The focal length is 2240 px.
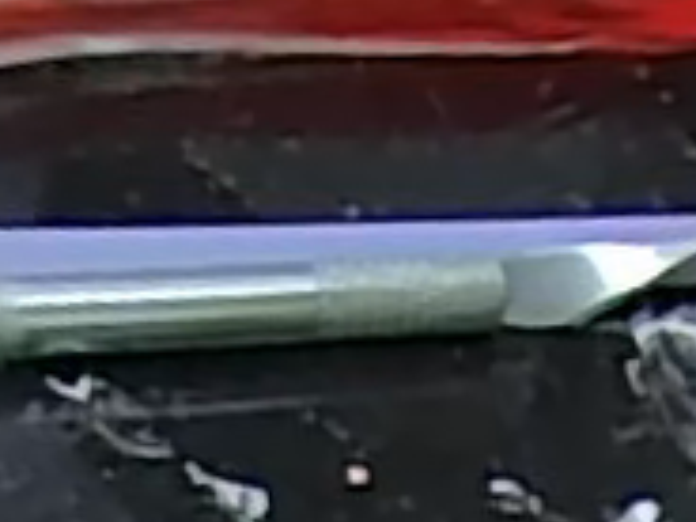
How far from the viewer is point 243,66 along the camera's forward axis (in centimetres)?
26.4

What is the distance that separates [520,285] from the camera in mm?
227

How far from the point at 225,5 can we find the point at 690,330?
2.64 inches

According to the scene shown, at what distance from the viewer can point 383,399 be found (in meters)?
0.22

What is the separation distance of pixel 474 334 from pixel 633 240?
2.2 centimetres

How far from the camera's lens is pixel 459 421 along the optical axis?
0.22 meters

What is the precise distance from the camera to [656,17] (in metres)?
0.28

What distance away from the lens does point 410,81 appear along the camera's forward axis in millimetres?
271

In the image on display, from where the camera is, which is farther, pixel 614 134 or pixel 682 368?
pixel 614 134

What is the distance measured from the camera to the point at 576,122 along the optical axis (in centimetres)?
26.5

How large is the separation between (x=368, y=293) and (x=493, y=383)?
15mm

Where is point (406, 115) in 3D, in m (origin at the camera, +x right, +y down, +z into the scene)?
(0.007, -0.017, 0.267)

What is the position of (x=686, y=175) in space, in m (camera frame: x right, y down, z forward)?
(0.038, -0.009, 0.258)

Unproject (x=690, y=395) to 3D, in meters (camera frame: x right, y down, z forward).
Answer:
(0.033, 0.013, 0.224)

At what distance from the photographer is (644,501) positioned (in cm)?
20.9

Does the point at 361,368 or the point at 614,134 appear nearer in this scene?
the point at 361,368

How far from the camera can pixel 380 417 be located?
0.22m

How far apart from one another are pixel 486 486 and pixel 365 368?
19 mm

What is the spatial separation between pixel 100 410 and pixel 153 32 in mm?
62
